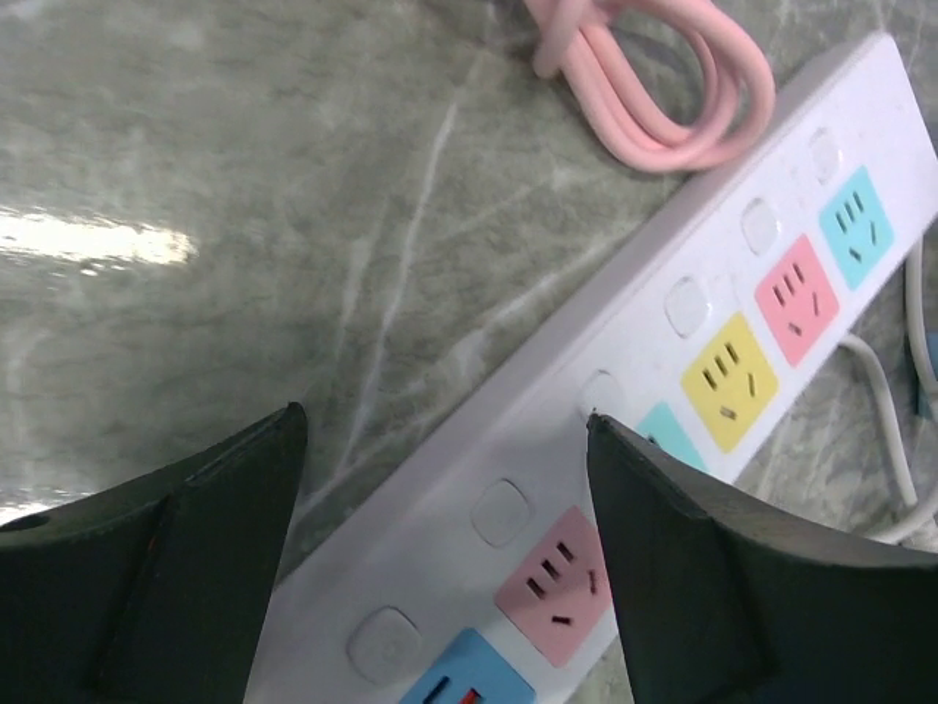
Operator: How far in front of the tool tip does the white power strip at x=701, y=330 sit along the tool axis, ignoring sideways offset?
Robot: Around 1.5in
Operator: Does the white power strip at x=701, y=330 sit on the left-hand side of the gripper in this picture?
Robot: Nope
